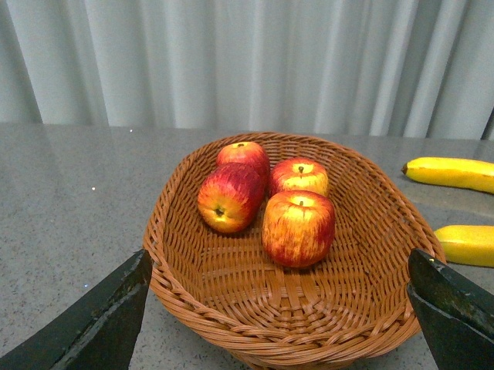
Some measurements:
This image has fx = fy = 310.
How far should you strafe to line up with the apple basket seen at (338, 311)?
That's 65 mm to the right.
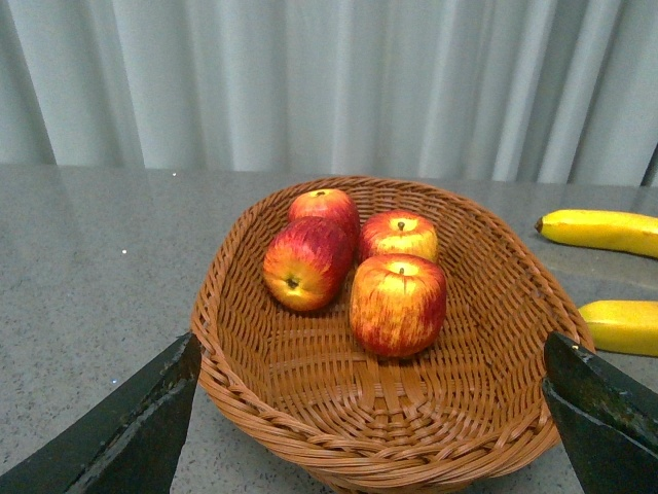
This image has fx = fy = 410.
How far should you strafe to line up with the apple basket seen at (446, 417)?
That's 62 mm to the right.
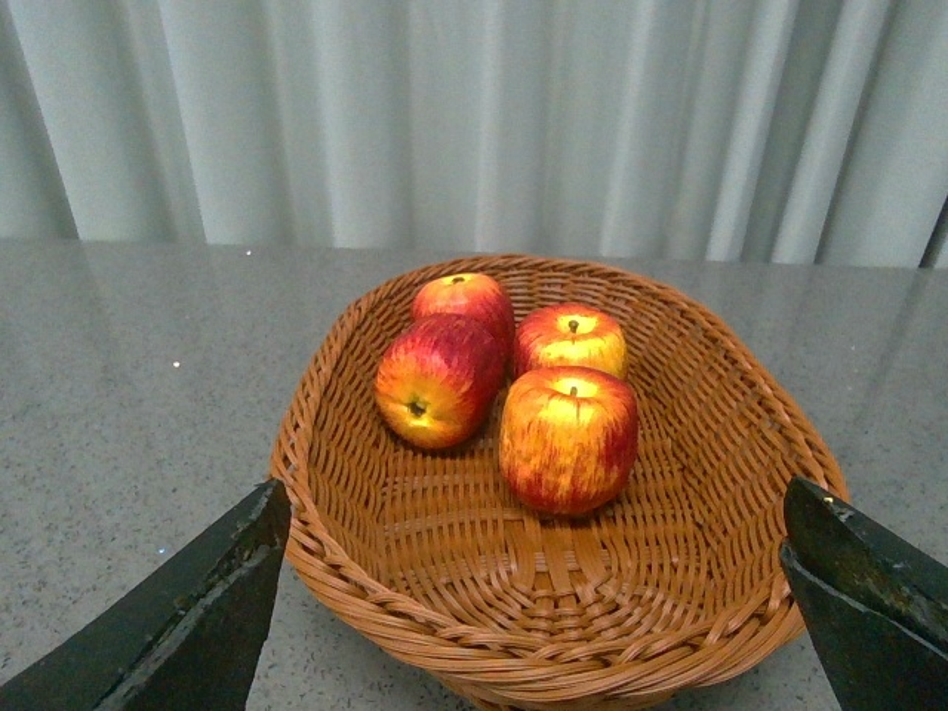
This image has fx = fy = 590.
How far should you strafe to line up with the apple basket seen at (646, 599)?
That's 64 mm to the right.
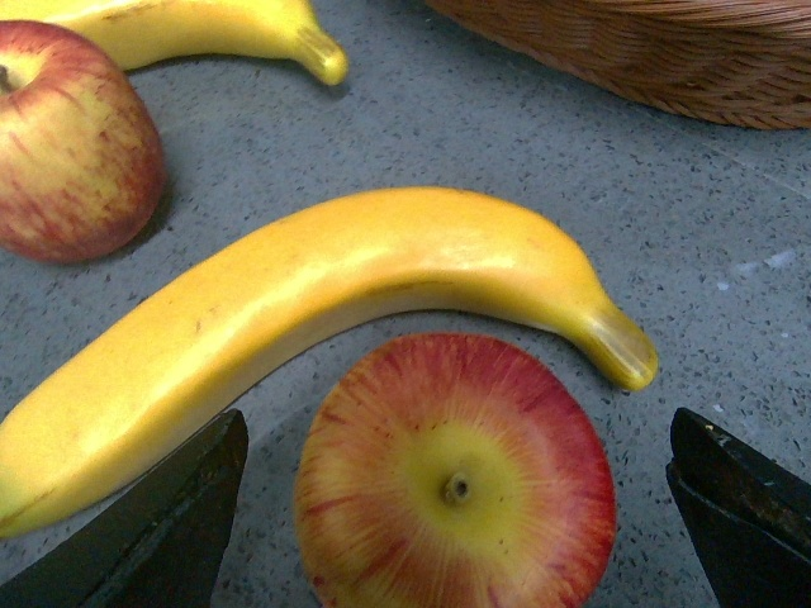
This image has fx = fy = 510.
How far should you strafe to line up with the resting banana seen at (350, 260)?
That's 24 mm to the left.
